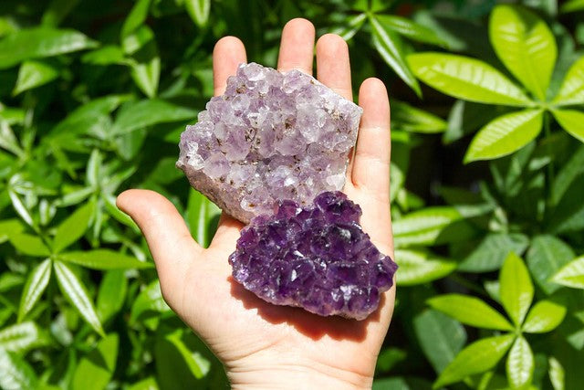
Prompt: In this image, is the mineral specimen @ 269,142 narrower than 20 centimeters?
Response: Yep

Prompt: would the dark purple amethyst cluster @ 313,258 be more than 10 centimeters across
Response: Nope

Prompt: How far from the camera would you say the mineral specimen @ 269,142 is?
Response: 49.6 centimeters

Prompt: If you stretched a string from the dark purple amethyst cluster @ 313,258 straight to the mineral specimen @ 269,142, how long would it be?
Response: 6.8 centimeters

